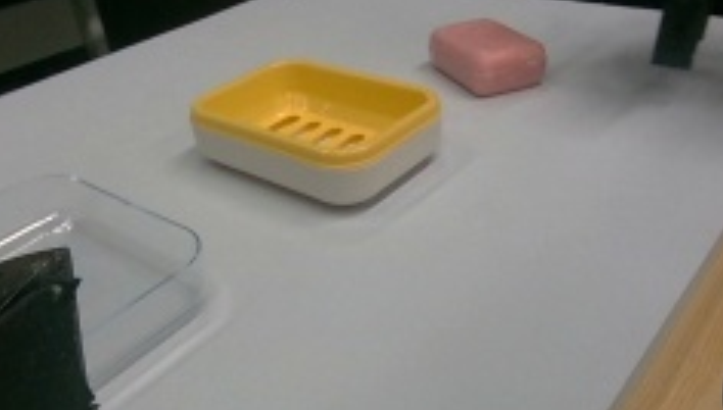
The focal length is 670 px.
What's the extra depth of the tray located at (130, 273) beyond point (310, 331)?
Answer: approx. 4.1 cm
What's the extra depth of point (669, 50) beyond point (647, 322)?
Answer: approx. 13.6 cm
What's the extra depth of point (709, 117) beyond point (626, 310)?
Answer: approx. 13.9 cm
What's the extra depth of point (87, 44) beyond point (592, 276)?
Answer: approx. 167.8 cm
